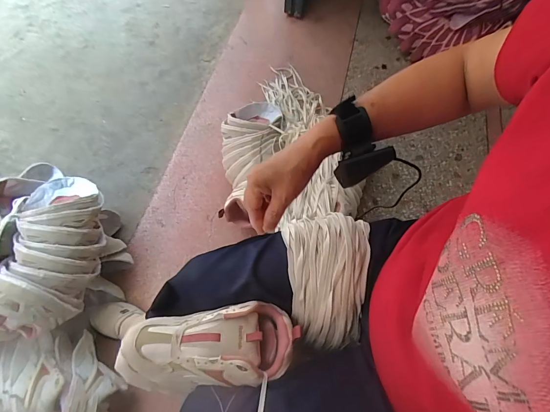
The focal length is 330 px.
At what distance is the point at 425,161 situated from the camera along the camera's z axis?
1.144 m

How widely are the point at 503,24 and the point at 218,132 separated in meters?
1.210

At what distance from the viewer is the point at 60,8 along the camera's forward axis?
208.6cm

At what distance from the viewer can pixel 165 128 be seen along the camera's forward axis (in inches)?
48.93

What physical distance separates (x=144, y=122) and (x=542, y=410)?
133.9 centimetres

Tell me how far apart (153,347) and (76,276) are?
1.301 feet

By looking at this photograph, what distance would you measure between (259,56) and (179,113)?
0.415m

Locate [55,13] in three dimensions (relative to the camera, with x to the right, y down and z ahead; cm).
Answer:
(-135.3, -118.6, 202.6)

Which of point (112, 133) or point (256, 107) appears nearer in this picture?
point (256, 107)

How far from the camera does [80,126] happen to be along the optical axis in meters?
1.317

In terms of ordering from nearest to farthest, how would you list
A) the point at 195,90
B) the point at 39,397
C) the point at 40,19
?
the point at 39,397
the point at 195,90
the point at 40,19

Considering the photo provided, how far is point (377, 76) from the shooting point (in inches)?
53.15

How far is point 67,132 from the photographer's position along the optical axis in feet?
4.308

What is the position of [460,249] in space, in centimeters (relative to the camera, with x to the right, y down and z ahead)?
(12.8, 3.0, 22.7)

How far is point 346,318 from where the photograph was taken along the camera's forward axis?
444 mm

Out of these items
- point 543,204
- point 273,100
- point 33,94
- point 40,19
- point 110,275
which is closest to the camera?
point 543,204

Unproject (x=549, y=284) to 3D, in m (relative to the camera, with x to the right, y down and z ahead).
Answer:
(0.140, 0.040, 0.168)

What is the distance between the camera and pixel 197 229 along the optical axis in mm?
988

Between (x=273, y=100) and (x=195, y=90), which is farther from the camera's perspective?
(x=195, y=90)

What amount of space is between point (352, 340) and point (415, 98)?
0.338m

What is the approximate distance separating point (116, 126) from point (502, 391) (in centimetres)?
139.3

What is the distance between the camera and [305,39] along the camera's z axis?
52.96 inches

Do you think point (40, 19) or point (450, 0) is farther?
point (40, 19)
